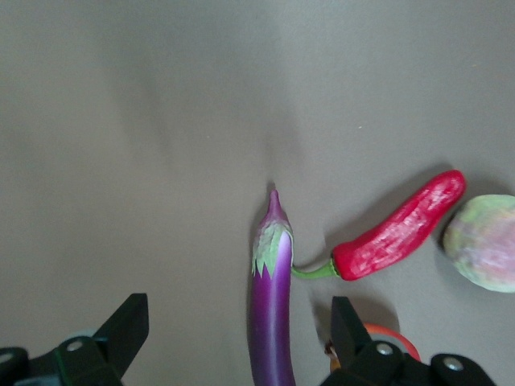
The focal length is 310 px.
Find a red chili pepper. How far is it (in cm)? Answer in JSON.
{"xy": [389, 243], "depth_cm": 26.9}
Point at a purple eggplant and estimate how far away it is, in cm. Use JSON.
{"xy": [272, 251], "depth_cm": 27.1}
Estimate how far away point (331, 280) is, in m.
0.310
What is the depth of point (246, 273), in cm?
32.0
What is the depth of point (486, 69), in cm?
26.2
